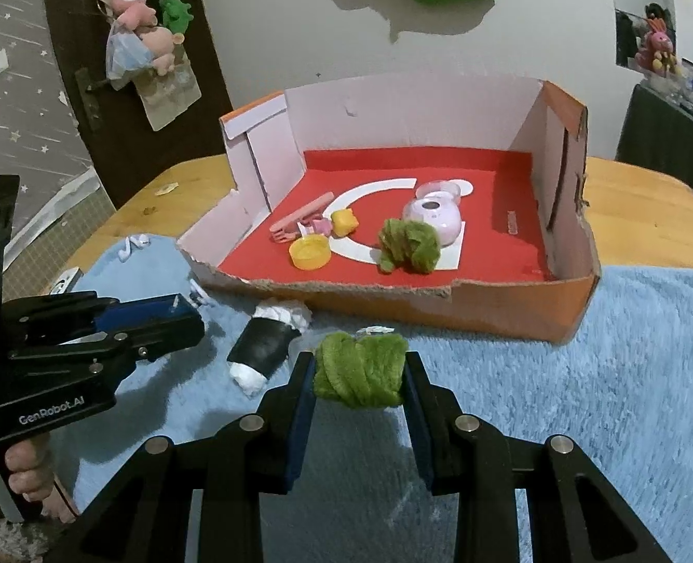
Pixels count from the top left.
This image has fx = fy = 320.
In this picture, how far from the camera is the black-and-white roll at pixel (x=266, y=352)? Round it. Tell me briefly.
Approximately 18 centimeters.
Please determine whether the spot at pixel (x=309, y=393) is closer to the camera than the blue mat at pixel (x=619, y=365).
yes
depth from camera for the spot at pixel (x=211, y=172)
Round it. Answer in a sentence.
The depth is 49 centimeters.
